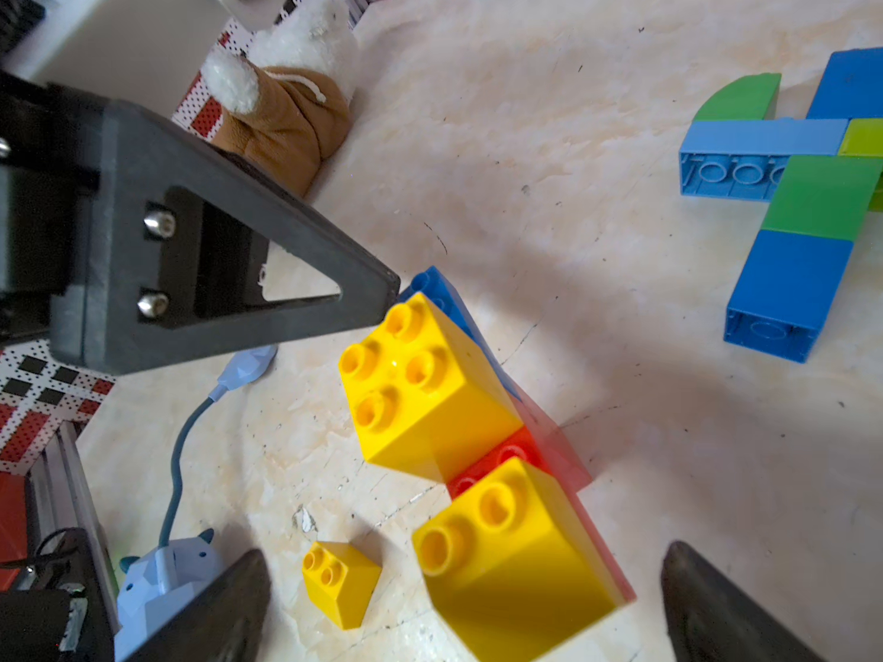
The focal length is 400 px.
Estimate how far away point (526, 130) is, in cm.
32.2
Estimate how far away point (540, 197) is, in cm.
28.6
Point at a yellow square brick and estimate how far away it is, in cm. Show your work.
Location: (340, 572)
Edge pixels: (305, 555), (368, 603)
Span in pixels = √((368 - 305)² + (603 - 555)²) = 79 px
Actual span ≈ 4.3 cm
Depth = focal length × actual span / span in pixels = 400 × 4.3 / 79 = 21.8 cm
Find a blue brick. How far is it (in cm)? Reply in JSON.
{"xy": [785, 289], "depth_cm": 15.8}
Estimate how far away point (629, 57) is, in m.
0.298
